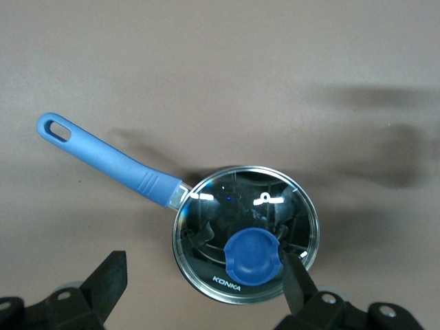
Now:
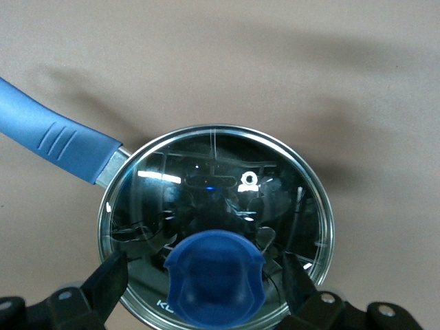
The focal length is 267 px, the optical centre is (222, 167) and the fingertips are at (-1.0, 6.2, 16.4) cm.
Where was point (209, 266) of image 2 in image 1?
[248, 249]
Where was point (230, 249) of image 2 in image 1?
[260, 238]
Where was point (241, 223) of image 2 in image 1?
[263, 223]
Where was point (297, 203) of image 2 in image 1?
[294, 211]
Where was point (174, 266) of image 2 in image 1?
[229, 250]
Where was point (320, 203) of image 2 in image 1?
[307, 210]
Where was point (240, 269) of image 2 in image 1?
[265, 250]
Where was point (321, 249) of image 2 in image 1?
[312, 239]
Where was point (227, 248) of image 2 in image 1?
[258, 238]
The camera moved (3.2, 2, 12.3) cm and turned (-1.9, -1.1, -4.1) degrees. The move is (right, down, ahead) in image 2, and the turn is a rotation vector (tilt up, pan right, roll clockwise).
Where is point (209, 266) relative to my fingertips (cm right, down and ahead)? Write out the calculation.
Match in image 1: (248, 249)
Lens distortion: small
Without the rotation = (248, 249) rotated by (1.9, 1.1, 4.1) degrees = (247, 241)
Disparity in x = 247 − 209 = 38 px
Pixels from centre = 247 − 222 = 25 px
Depth = (focal length × move right − pixels from centre × move ahead) ÷ disparity = (267 × 3.2 − 25 × 12.3) ÷ 38 = (854.4 − 307.5) ÷ 38 = 546.9 ÷ 38 = 14.4 cm
Right of the camera = (x − centre x) × depth ÷ focal length = (209 − 222) × 14.4 ÷ 267 = -0.7 cm
Down from the camera = (y − centre y) × depth ÷ focal length = (266 − 167) × 14.4 ÷ 267 = 5.3 cm
Offset = (right, down, depth) − fingertips = (-0.7, 5.3, 14.4) − (-1.0, 6.2, 16.4) = (0.3, -0.9, -2.0) cm
Between the fingers? maybe
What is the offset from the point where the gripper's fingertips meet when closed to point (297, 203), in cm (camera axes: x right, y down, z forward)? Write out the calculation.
Match in image 1: (294, 211)
Lens distortion: small
Without the rotation = (294, 211) rotated by (1.9, 1.1, 4.1) degrees = (296, 207)
Disparity in y = 207 − 203 = 4 px, too small to triangulate
Depth ≈ 18.4 cm
Right of the camera = (x − centre x) × depth ÷ focal length = (297 − 222) × 18.4 ÷ 267 = 5.2 cm
Down from the camera = (y − centre y) × depth ÷ focal length = (203 − 167) × 18.4 ÷ 267 = 2.5 cm
Offset = (right, down, depth) − fingertips = (5.2, 2.5, 18.4) − (-1.0, 6.2, 16.4) = (6.2, -3.7, 2.0) cm
Between the fingers? no
